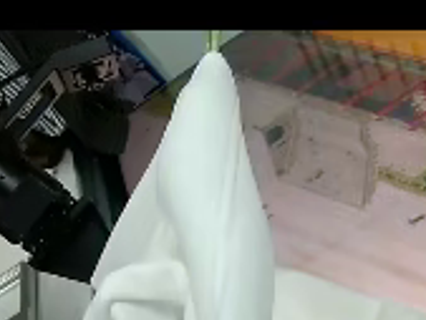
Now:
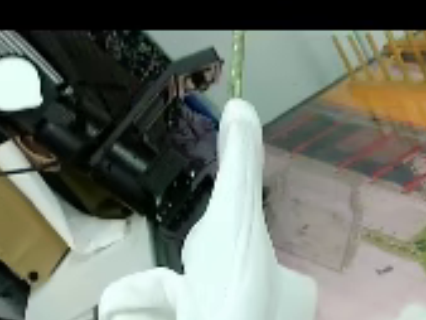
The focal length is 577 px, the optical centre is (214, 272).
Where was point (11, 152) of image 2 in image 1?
out of view
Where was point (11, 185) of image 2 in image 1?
out of view
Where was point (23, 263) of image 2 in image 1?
out of view
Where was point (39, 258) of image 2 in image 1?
out of view
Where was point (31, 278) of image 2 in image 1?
out of view
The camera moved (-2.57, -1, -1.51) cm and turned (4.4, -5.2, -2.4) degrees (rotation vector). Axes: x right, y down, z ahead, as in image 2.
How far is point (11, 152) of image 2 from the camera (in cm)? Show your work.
Same point in image 1: out of view, so can't triangulate
Estimated depth ≈ 105.1 cm
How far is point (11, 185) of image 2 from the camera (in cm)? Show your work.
Same point in image 1: out of view, so can't triangulate
Estimated depth ≈ 108.8 cm
